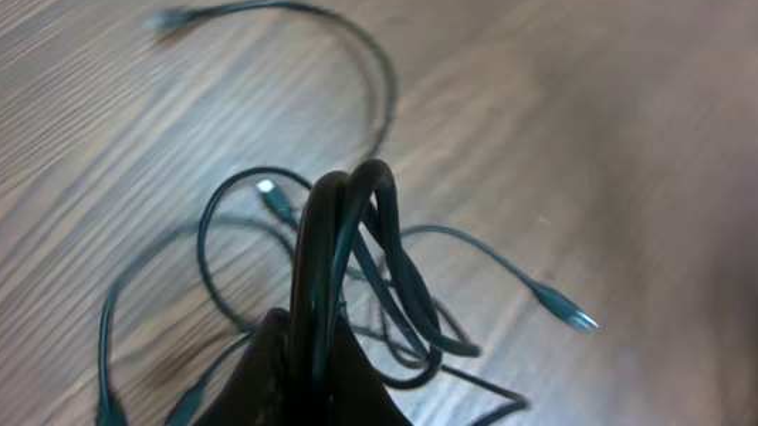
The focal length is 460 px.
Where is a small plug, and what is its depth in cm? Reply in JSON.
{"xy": [562, 307], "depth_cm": 34.2}
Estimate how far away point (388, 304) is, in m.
0.321
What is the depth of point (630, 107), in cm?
38.2
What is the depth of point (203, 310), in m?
0.303
